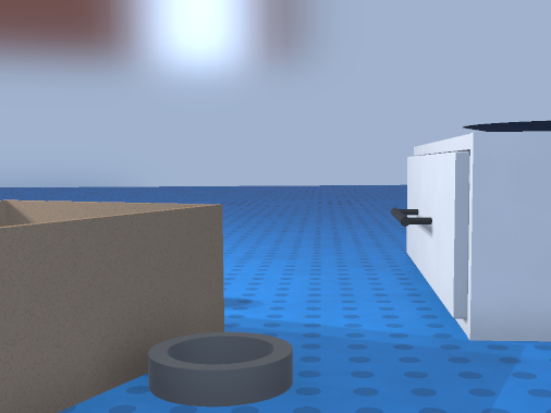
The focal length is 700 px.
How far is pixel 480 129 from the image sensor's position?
0.771 metres

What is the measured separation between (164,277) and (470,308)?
265 mm

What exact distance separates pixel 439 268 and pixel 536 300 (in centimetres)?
13.3

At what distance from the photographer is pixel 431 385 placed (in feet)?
1.584

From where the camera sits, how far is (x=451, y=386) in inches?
18.89

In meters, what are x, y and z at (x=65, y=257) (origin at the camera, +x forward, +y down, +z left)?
(0.443, 0.032, 0.133)

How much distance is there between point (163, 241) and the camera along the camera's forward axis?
1.759 feet

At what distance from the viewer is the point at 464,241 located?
61.9cm

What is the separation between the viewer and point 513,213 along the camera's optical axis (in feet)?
1.948

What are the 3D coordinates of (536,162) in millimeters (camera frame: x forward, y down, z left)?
(589, -37, -221)

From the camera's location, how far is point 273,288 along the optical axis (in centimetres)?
87.3

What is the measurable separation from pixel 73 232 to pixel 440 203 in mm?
396

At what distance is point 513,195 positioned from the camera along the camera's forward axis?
59.3 centimetres

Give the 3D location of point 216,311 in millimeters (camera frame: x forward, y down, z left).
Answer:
(606, 91, 52)

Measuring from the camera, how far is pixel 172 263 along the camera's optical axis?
547mm

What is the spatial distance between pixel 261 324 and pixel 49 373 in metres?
0.275
